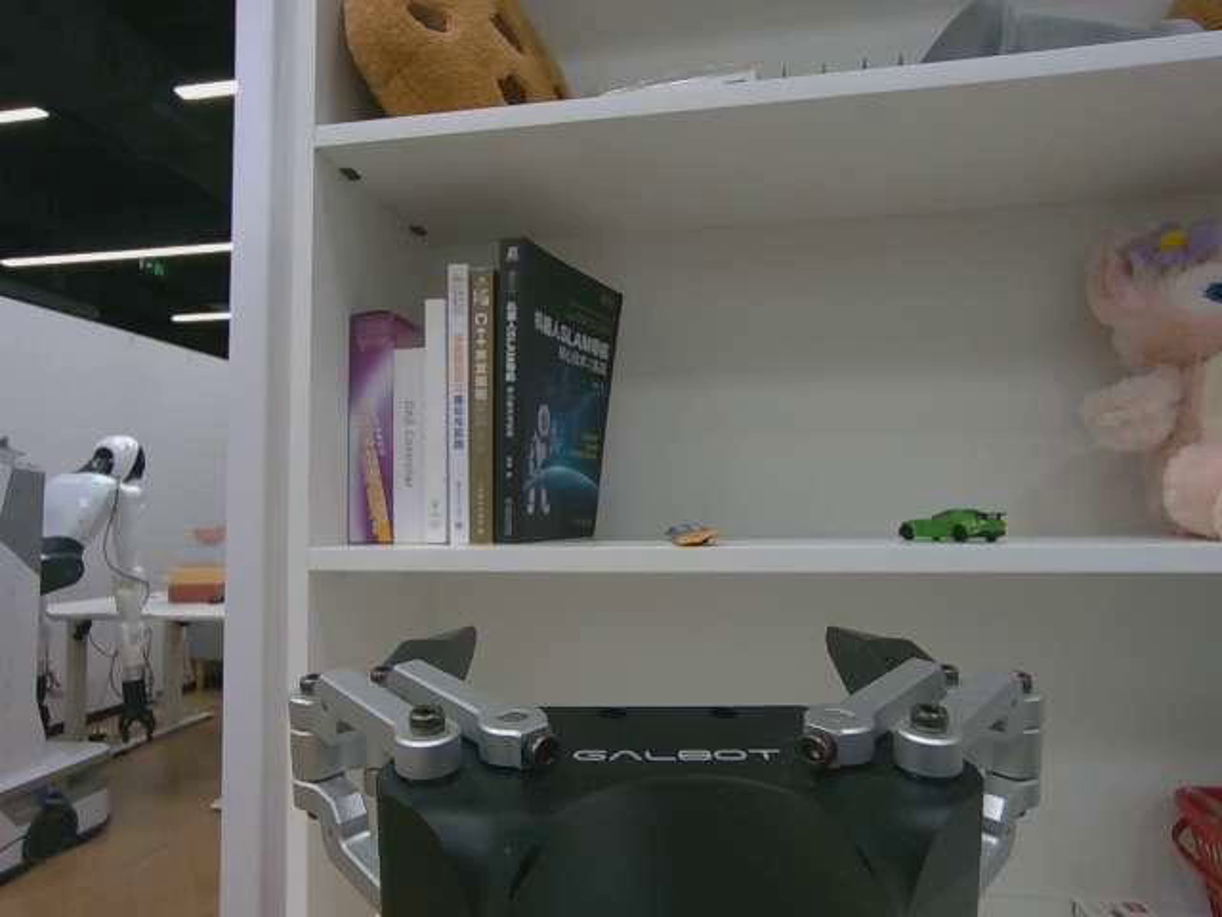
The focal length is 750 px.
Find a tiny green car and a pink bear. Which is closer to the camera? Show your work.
Tiny green car: pixel (951, 524), depth ~ 56.2 cm
Pink bear: pixel (1152, 287), depth ~ 63.3 cm
Comparison: 56.2 < 63.3
Closer: tiny green car
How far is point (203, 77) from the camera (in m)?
4.512
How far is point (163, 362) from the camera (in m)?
4.493
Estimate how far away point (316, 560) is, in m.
0.594
